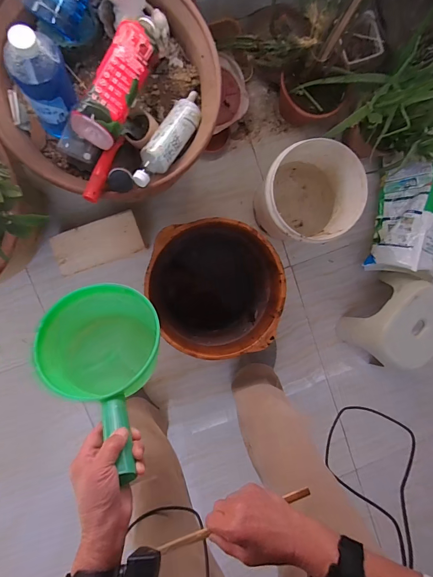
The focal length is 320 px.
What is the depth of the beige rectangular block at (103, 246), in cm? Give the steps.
Endpoints: (54, 257), (139, 229)
Physical size ~ 25.2 cm
Size in pixels = sqrt((139 - 54)**2 + (257 - 229)**2) = 89 px
Distance from the camera = focal length * physical size / size in pixels = 320 * 25.2 / 89 = 90.6 cm
